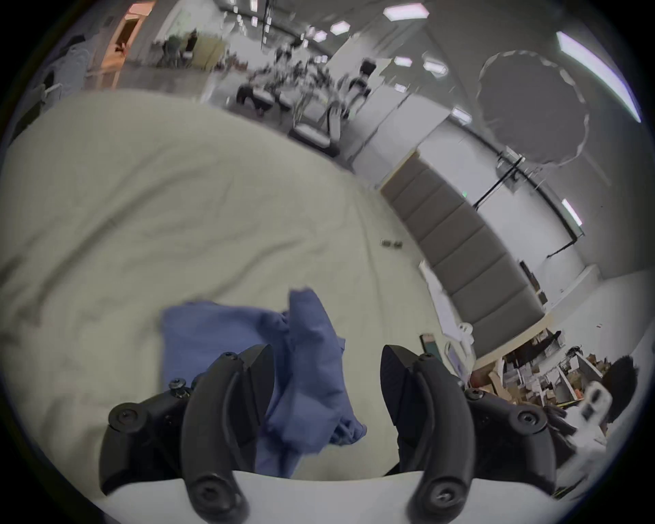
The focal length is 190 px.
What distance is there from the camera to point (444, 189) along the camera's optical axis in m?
0.840

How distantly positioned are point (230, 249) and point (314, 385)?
0.712ft

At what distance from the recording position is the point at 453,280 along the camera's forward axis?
763mm

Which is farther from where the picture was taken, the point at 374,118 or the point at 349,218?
the point at 374,118

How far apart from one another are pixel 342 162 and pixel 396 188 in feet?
8.465

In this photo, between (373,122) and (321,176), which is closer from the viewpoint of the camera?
(321,176)

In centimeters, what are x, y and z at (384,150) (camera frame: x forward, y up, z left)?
(262.2, 175.4, -88.1)

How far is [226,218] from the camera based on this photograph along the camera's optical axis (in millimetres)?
297

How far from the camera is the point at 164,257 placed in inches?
7.49

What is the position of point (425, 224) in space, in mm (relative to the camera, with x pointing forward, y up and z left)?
(912, 197, -509)

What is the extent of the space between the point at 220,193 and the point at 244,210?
62 mm

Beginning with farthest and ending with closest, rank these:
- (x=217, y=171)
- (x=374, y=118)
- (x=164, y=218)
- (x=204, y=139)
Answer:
(x=374, y=118)
(x=204, y=139)
(x=217, y=171)
(x=164, y=218)

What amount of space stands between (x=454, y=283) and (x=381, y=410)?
729mm

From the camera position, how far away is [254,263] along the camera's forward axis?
279 mm

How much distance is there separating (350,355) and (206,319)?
21.3 cm

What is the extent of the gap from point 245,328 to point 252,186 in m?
0.333

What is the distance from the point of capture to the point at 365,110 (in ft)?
9.858

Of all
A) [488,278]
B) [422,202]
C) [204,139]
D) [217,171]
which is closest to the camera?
[217,171]

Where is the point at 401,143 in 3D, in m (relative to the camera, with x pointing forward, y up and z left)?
(2.360, 1.741, -1.069)

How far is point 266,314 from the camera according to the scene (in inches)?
8.39

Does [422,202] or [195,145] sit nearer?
[195,145]

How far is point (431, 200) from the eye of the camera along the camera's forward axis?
894 millimetres

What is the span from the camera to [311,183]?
62.0 centimetres
